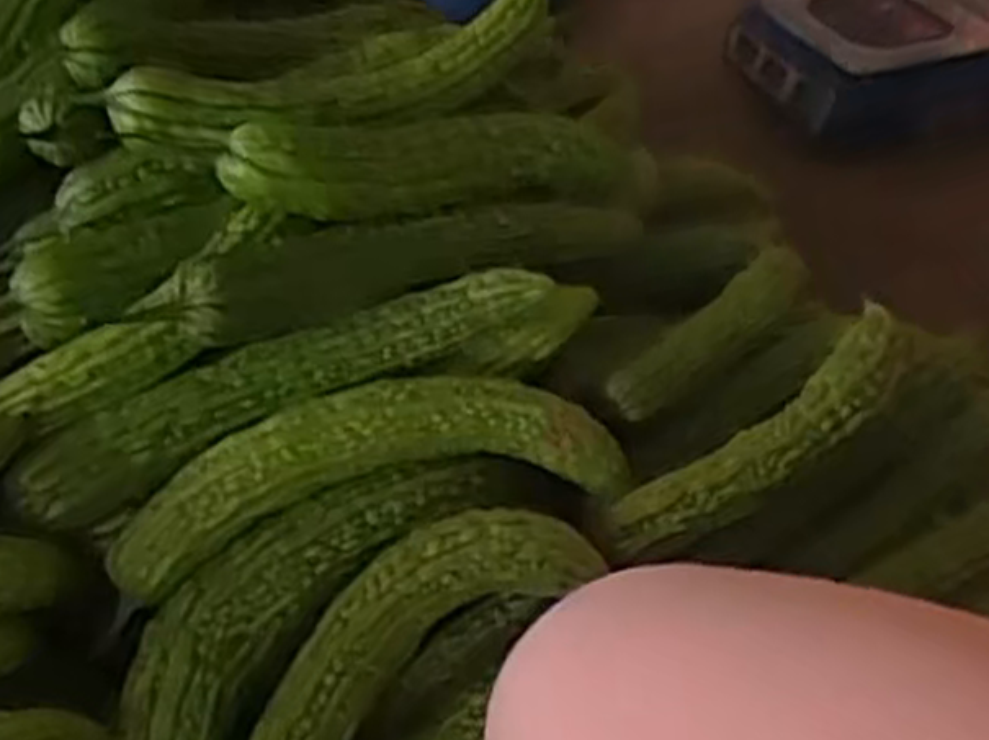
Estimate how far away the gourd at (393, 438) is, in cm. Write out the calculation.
Endpoints: (107, 565), (619, 444)
Physical span ≈ 25.5 cm
Apparent span = √((619 - 107)² + (565 - 444)²) = 526 px
Focal length ≈ 1280 px
Distance = focal length · physical span / apparent span = 1280 · 25.5 / 526 = 62.1 cm
